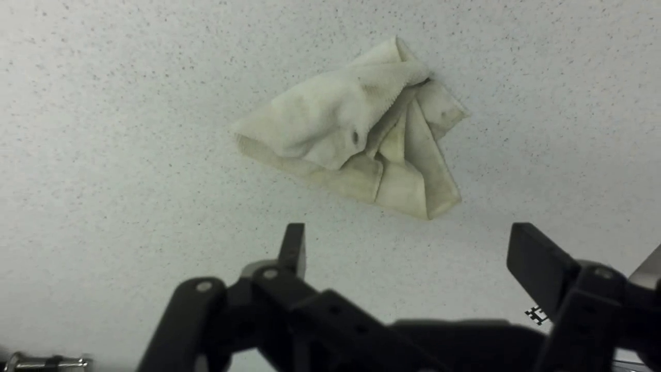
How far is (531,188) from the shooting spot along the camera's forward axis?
0.383m

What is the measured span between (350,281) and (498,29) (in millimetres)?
298

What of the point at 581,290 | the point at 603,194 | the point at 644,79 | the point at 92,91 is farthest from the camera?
the point at 603,194

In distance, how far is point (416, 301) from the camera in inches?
18.44

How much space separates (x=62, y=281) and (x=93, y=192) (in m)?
0.132

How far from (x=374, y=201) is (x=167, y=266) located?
23.5 cm

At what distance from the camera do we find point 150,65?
0.300 metres

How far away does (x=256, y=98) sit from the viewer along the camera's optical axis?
0.321 m

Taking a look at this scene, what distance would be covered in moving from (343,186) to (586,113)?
229mm

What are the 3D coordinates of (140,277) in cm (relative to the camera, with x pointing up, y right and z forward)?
(-9.9, -21.0, 41.7)

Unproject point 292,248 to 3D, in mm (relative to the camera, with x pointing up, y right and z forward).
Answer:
(-22, -14, 133)

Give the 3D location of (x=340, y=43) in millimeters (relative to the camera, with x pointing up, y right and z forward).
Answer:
(115, 7, 302)

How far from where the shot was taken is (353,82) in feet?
1.002

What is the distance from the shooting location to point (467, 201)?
388mm

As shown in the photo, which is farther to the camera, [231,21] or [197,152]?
[197,152]

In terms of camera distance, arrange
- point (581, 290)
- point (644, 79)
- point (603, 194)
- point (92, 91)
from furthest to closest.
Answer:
point (603, 194), point (644, 79), point (92, 91), point (581, 290)

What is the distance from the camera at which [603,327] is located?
0.280 feet

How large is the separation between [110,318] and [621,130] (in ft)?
1.899

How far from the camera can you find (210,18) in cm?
28.6

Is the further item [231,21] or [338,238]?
[338,238]

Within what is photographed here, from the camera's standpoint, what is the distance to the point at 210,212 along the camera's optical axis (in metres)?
0.378

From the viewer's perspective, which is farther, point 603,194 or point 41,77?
point 603,194

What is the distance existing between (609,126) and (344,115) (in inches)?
9.77
